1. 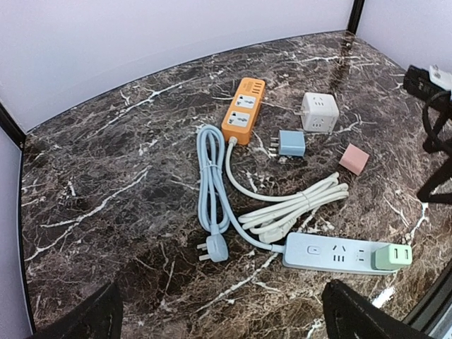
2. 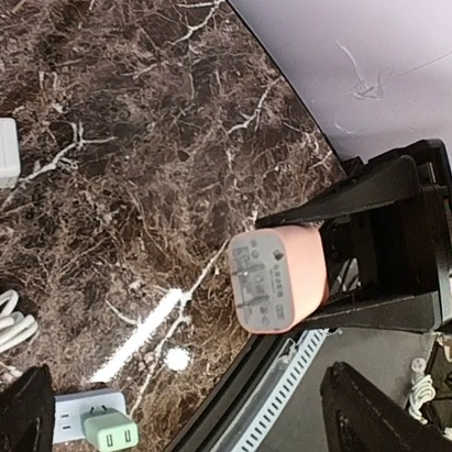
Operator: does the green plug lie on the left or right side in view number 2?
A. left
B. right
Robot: A
